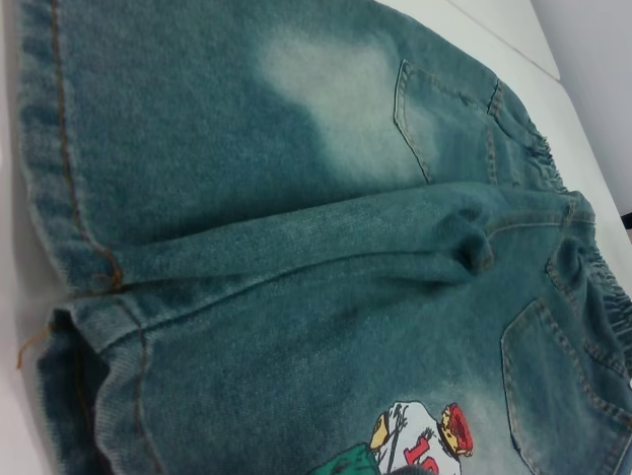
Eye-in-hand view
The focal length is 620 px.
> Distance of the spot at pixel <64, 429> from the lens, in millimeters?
163
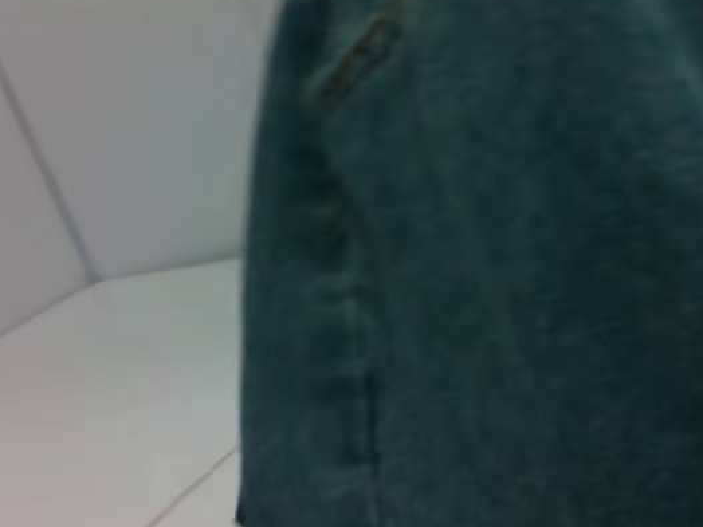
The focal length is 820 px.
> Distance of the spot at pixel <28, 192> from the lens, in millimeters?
996
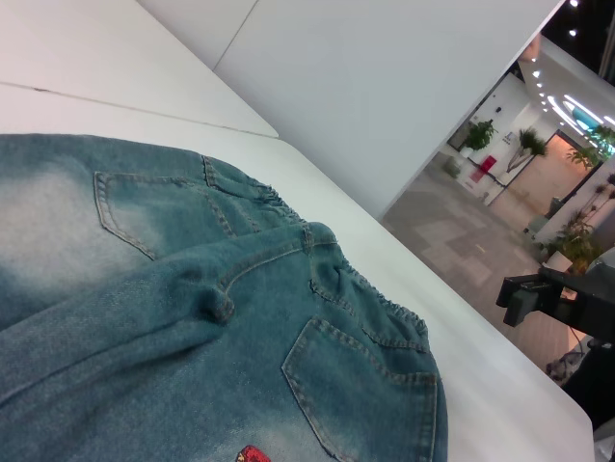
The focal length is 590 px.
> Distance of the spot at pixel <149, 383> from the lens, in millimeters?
284
